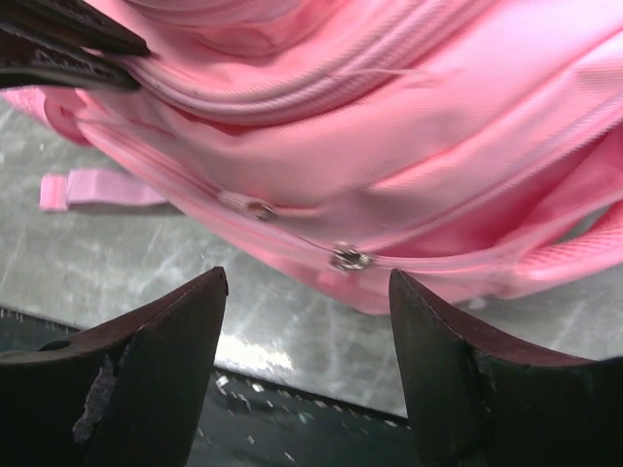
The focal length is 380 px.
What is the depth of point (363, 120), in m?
0.100
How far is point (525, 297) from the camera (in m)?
0.219
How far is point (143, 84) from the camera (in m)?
0.124
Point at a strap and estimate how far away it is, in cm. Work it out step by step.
Location: (85, 185)
Edge pixels: (101, 170), (103, 203)
Size in pixels = √((103 − 101)² + (203 − 170)²) = 33 px
Real size ≈ 2.3 cm
Depth = focal length × real size ÷ size in pixels = 380 × 2.3 ÷ 33 = 26.5 cm
